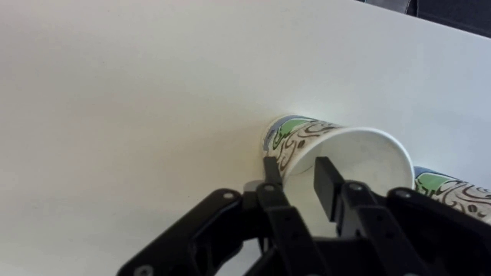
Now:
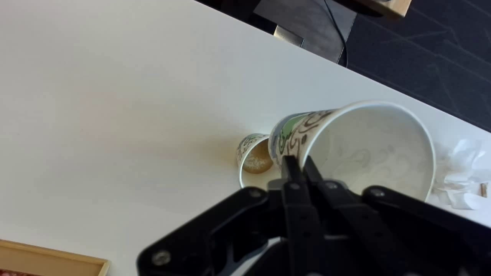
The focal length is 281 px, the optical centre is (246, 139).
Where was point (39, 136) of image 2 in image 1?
[140, 212]
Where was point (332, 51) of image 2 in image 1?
[400, 1]
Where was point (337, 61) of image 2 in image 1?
[405, 11]
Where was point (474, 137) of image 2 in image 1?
out of view
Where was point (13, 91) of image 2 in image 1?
[99, 162]
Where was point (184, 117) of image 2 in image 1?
hidden
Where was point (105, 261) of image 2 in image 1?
out of view
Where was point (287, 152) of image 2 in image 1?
moved
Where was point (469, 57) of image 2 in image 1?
out of view
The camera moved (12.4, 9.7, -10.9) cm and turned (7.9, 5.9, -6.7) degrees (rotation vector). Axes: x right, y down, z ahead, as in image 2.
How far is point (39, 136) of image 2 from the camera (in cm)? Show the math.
Match in image 1: (140, 212)
Lens distortion: small
With the camera's turn undone = (140, 212) rotated by (-7.9, -5.9, 6.7) degrees = (89, 244)
Parallax in y = 244 - 136 = 108 px
Pixels from centre = 244 - 139 = 105 px
Depth = (focal length * move down - pixels from centre * move ahead) / parallax = (281 * 9.7 - 105 * (-10.9)) / 108 = (2725.7 - (-1144.5)) / 108 = 3870.2 / 108 = 35.8 cm
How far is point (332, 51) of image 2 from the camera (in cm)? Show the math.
Match in image 1: (400, 1)
Lens distortion: small
With the camera's turn undone = (400, 1) rotated by (-7.9, -5.9, 6.7) degrees = (369, 67)
Parallax in x = 369 - 332 = 37 px
Pixels from centre = 369 - 246 = 123 px
Depth = (focal length * move right - pixels from centre * move ahead) / parallax = (281 * 12.4 - 123 * (-10.9)) / 37 = (3484.4 - (-1340.7)) / 37 = 4825.1 / 37 = 130.4 cm
